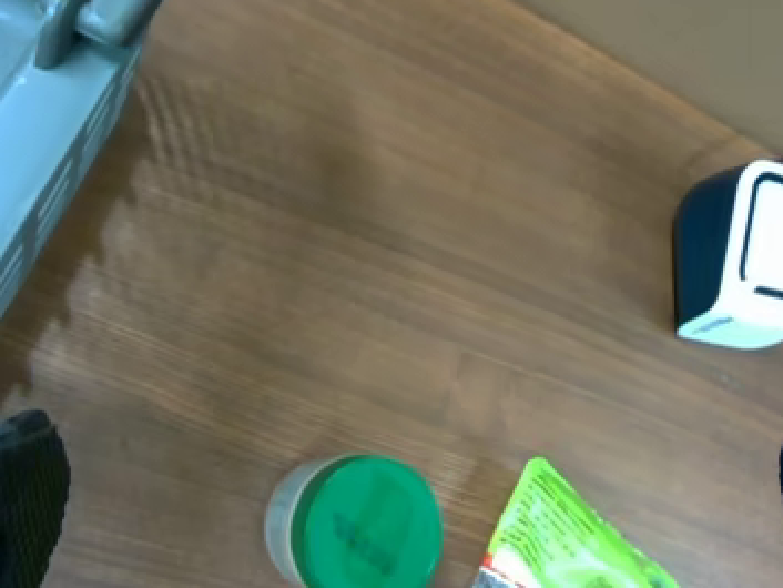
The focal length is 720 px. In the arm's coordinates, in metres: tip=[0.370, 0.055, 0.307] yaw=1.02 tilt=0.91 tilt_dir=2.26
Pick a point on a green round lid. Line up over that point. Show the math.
Green round lid: pixel (369, 535)
Where the gripper would land: (181, 474)
Gap right in the image: about 0.075 m
Gap up in the image: about -0.025 m
Image right, in the arm's axes = (cos(yaw), sin(yaw)) = (cos(1.02), sin(1.02)) = (0.523, 0.852)
Image up, in the arm's axes = (-sin(yaw), cos(yaw)) = (-0.852, 0.523)
Move = gap right * image right + gap up * image up = 0.075 * (0.523, 0.852) + (-0.025) * (-0.852, 0.523) = (0.061, 0.051) m
Target = tip + move = (0.370, 0.055) + (0.061, 0.051) = (0.431, 0.106) m
Length of the move = sqrt(0.061^2 + 0.051^2) = 0.080 m
Lined up to begin with (within 0.02 m)? 0.080 >= 0.02, so no
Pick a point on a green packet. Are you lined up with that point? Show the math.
Green packet: pixel (555, 551)
Where the gripper would land: (181, 474)
Gap right in the image: about 0.211 m
Gap up in the image: about -0.039 m
Image right, in the arm's axes = (cos(yaw), sin(yaw)) = (cos(1.02), sin(1.02)) = (0.523, 0.852)
Image up, in the arm's axes = (-sin(yaw), cos(yaw)) = (-0.852, 0.523)
Move = gap right * image right + gap up * image up = 0.211 * (0.523, 0.852) + (-0.039) * (-0.852, 0.523) = (0.144, 0.159) m
Target = tip + move = (0.370, 0.055) + (0.144, 0.159) = (0.514, 0.214) m
Length of the move = sqrt(0.144^2 + 0.159^2) = 0.215 m
Lined up (within 0.02 m)? 0.215 >= 0.02, so no
